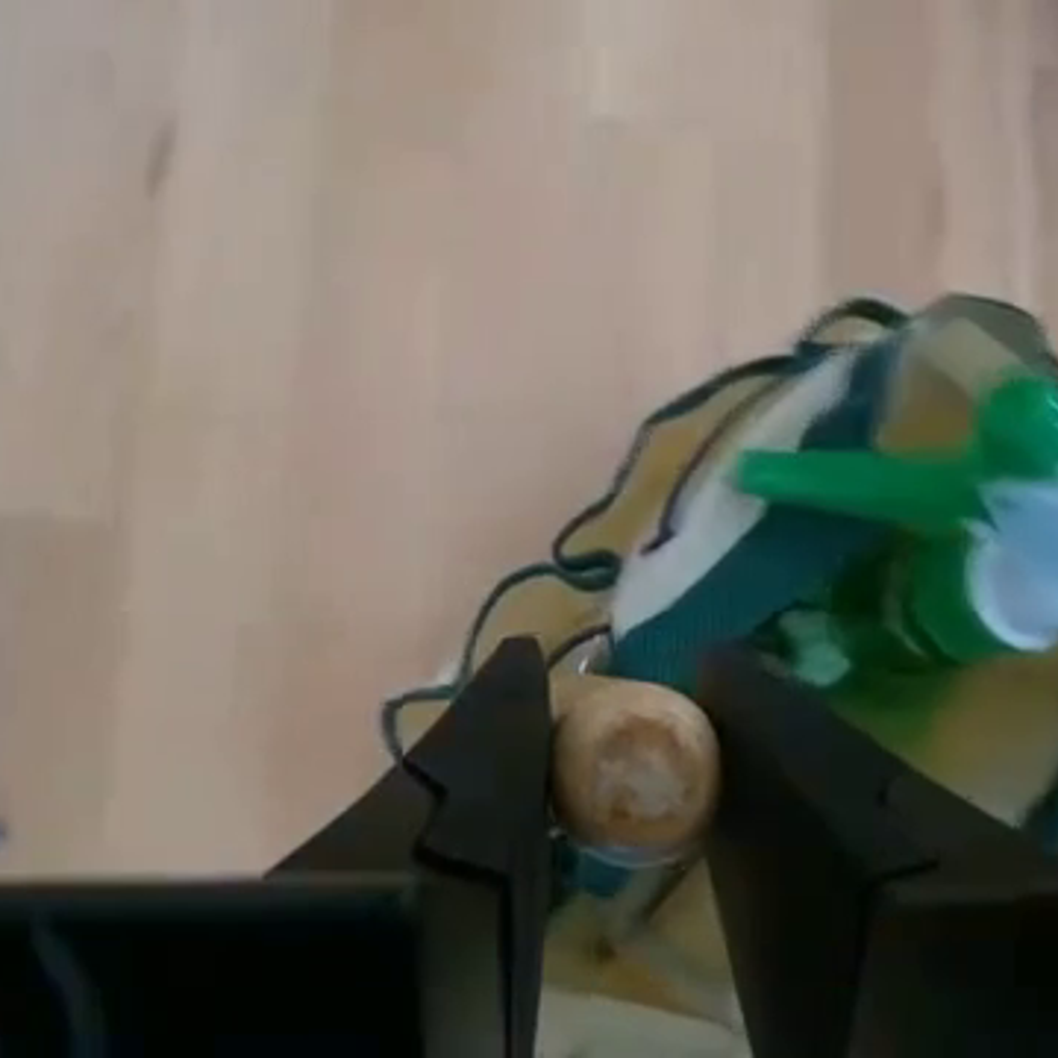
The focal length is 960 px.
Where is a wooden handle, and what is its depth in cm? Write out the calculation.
Location: (639, 750)
Edges: (636, 683), (636, 856)
Size in pixels = 856 - 683 = 173 px
Real size ≈ 1.5 cm
Distance = focal length * real size / size in pixels = 960 * 1.5 / 173 = 8.3 cm
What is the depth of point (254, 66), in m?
0.323
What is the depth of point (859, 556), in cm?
18.1
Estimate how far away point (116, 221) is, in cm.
30.7
